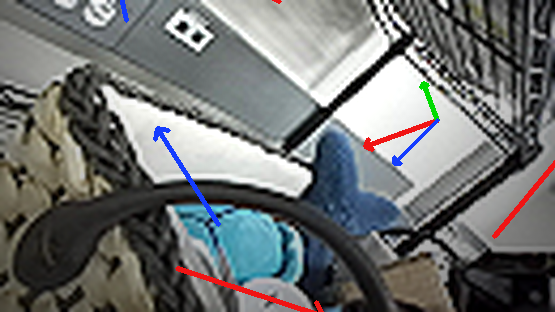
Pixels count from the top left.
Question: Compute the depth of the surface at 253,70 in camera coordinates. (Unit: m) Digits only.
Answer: 0.668

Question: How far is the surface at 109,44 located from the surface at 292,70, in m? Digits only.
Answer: 0.367

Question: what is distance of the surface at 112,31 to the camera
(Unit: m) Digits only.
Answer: 0.501

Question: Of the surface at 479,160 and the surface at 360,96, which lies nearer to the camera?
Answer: surface at 360,96

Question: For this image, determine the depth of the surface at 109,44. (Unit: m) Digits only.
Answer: 0.512

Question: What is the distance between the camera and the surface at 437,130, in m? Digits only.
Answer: 1.319

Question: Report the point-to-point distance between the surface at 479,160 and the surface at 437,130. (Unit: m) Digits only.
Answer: 0.848

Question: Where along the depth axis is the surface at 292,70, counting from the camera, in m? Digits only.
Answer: 0.778

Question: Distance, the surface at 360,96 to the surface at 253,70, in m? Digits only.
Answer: 0.359

